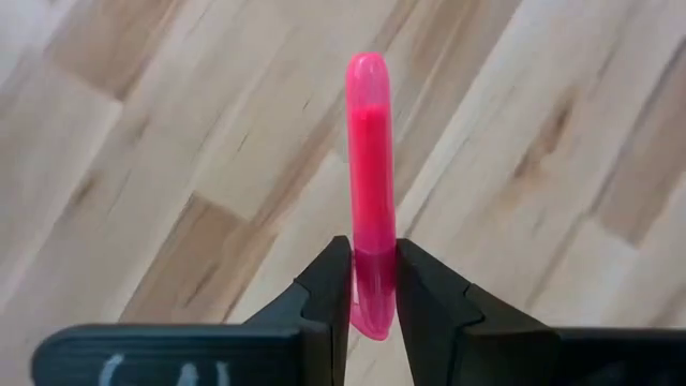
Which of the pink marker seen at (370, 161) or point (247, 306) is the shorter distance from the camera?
the pink marker seen at (370, 161)
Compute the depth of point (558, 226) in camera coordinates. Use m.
0.185 m
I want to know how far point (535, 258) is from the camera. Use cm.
18.5 cm
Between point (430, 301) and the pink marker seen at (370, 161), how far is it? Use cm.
3.5 cm
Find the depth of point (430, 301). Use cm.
7.1 cm
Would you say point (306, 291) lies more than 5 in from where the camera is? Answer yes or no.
no
